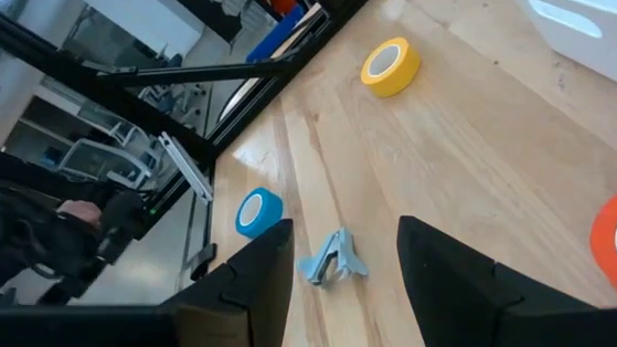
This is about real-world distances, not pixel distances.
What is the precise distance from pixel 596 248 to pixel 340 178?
0.236 m

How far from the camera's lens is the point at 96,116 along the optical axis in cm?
388.9

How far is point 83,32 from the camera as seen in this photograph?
13.338 feet

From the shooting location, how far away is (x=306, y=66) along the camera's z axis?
1.932ft

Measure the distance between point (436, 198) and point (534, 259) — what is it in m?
0.083

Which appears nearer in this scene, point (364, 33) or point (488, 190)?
point (488, 190)

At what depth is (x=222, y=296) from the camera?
0.197ft

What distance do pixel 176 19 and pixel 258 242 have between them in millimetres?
4791

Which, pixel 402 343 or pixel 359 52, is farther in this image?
pixel 359 52

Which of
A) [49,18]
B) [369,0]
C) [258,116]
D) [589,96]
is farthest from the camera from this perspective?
[49,18]

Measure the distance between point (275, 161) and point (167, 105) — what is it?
12.437 feet

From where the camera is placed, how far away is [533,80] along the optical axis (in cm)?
26.3

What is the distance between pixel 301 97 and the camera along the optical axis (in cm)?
54.2

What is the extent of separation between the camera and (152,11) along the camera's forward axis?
411.6cm

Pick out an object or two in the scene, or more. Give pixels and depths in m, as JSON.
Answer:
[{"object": "pale blue stapler remover", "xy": [329, 255], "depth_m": 0.308}]

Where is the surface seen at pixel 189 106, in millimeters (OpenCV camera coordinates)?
(-1445, -810, 4303)

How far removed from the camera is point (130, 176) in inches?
127.80

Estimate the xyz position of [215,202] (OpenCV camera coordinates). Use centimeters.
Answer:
(-15.3, 4.8, 58.7)
